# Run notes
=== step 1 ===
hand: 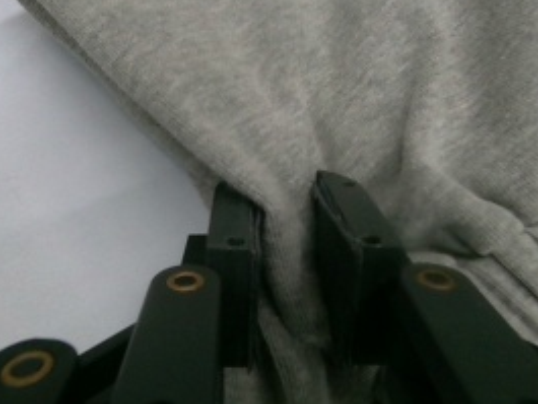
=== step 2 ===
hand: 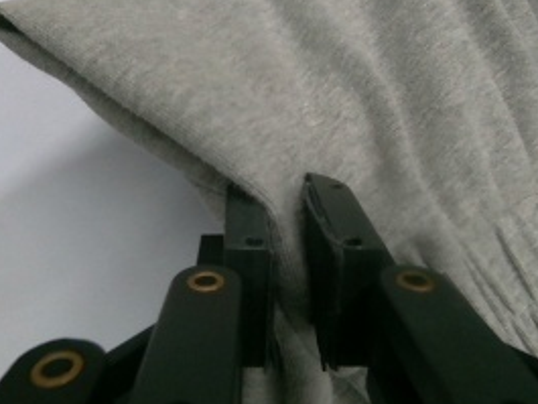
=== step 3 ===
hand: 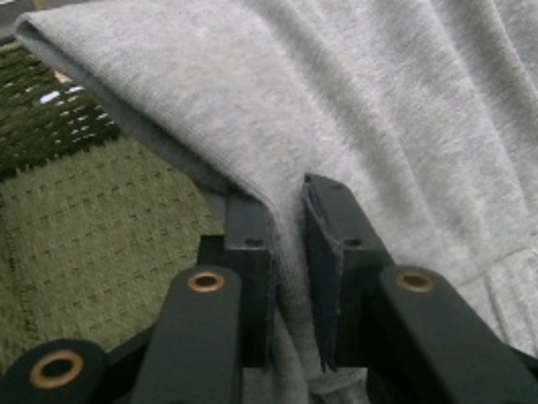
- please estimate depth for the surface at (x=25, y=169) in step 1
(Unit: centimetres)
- In camera coordinates, the surface at (x=25, y=169) in step 1 has a depth of 10.8 cm.
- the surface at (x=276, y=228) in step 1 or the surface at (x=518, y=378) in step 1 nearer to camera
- Looking at the surface at (x=276, y=228) in step 1 and the surface at (x=518, y=378) in step 1, the camera sits closer to the surface at (x=518, y=378) in step 1.
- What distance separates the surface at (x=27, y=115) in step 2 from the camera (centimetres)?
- The distance from the camera to the surface at (x=27, y=115) in step 2 is 17.9 cm.
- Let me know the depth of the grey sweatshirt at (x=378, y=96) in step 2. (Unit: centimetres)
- The image puts the grey sweatshirt at (x=378, y=96) in step 2 at a depth of 13.6 cm.
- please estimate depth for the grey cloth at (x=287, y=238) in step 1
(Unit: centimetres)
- From where the picture was taken, the grey cloth at (x=287, y=238) in step 1 is about 8.0 cm away.
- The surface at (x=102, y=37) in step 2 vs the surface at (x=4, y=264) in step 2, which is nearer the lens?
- Between the surface at (x=102, y=37) in step 2 and the surface at (x=4, y=264) in step 2, the one more in the foreground is the surface at (x=102, y=37) in step 2.
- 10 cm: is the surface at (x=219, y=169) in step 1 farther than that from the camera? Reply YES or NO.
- NO
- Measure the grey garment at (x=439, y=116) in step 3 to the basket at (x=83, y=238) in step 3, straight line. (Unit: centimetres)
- The distance from the grey garment at (x=439, y=116) in step 3 to the basket at (x=83, y=238) in step 3 is 28.2 cm.
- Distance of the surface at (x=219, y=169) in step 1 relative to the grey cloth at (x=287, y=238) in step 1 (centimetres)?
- Between the grey cloth at (x=287, y=238) in step 1 and the surface at (x=219, y=169) in step 1, the distance is 1.7 cm.
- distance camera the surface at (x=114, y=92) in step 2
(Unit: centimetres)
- The estimated depth of the surface at (x=114, y=92) in step 2 from the camera is 8.8 cm.
